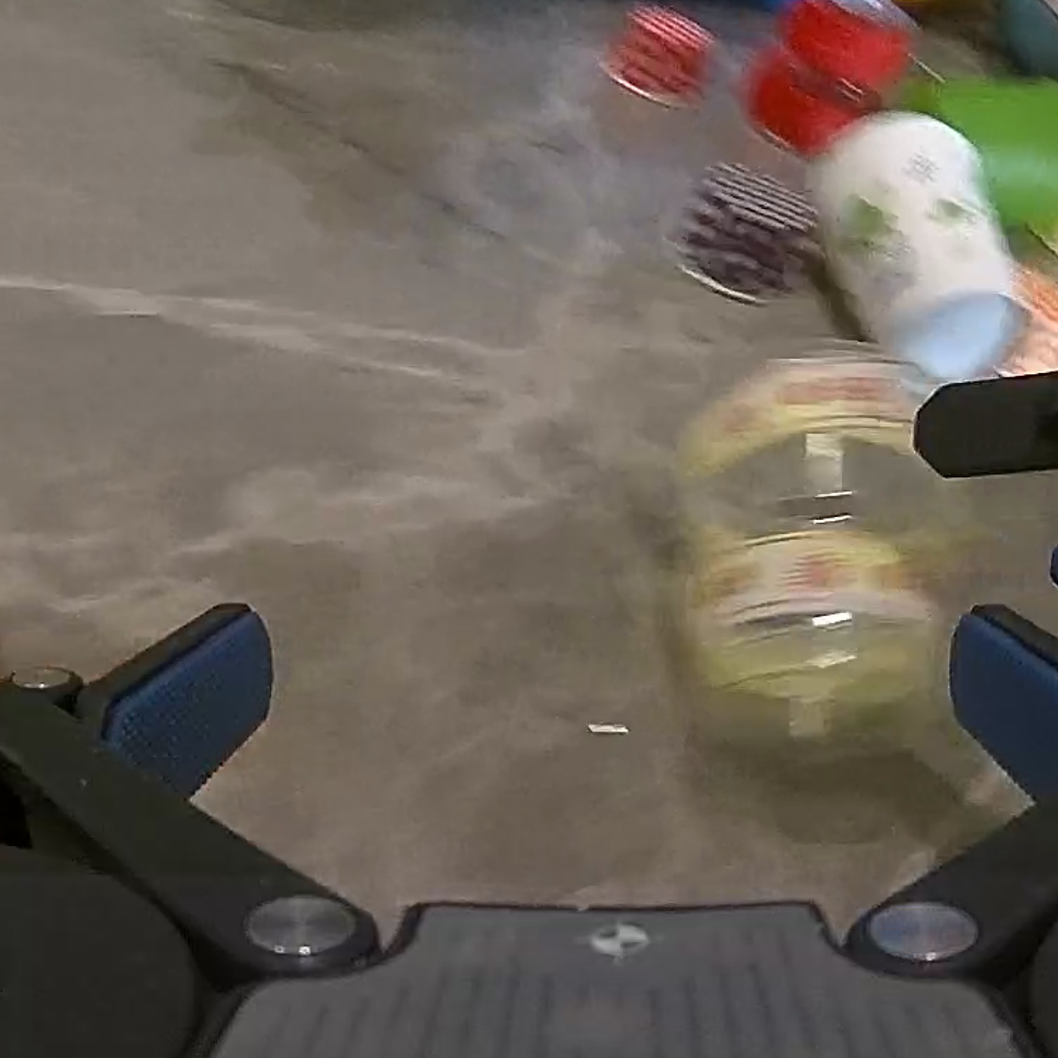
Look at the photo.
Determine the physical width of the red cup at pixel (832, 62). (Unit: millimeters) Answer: About 56 mm, judging by the image.
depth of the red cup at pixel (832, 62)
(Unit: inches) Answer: 17.8 in from the camera.
